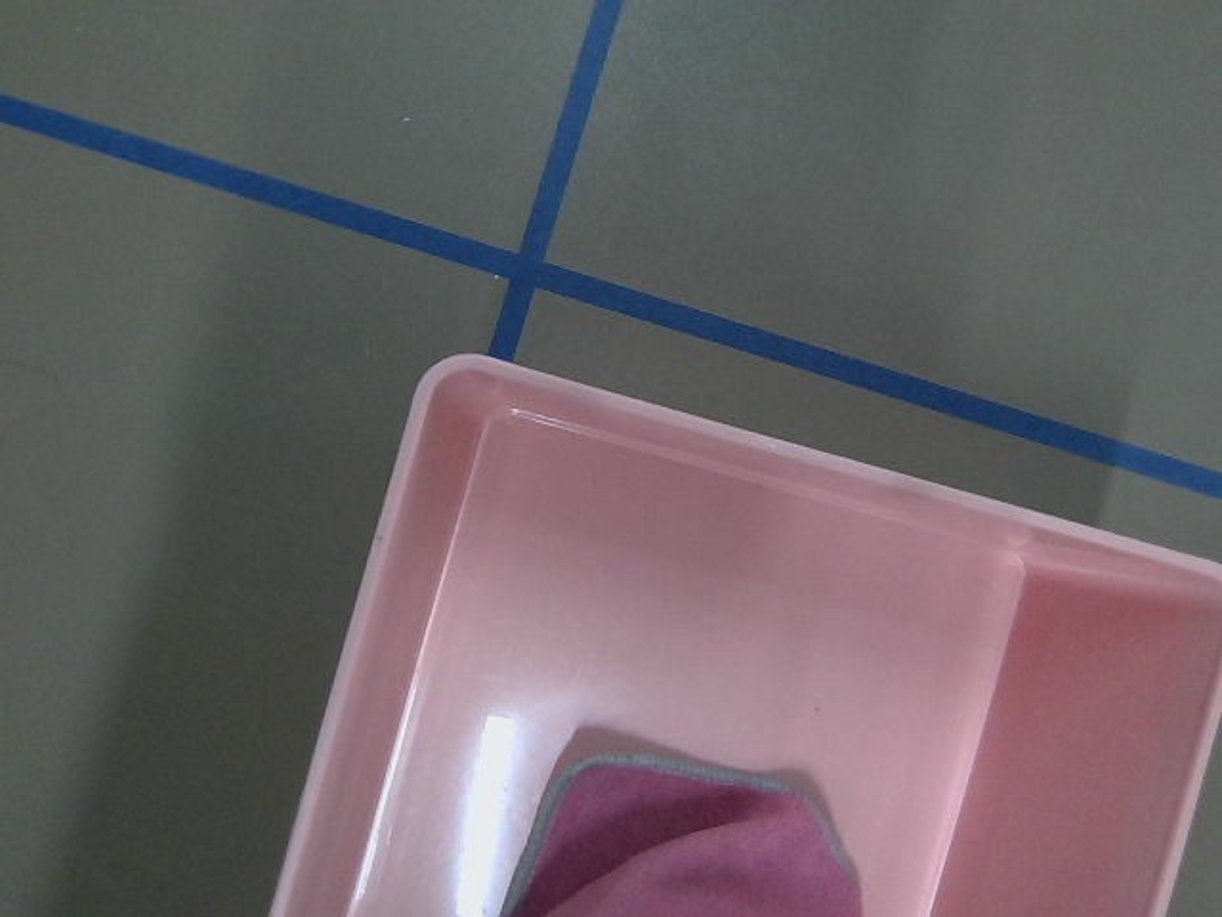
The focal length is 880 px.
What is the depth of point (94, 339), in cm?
32.6
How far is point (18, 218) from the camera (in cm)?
32.4
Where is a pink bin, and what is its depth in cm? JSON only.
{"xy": [986, 679], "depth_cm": 34.5}
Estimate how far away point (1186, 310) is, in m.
0.35
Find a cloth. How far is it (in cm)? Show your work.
Pixel: (652, 835)
Edge pixels: (531, 835), (833, 835)
Size in pixels = 833 - 531 = 302 px
Physical size ≈ 11.5 cm
Depth = focal length * physical size / size in pixels = 880 * 11.5 / 302 = 33.5 cm
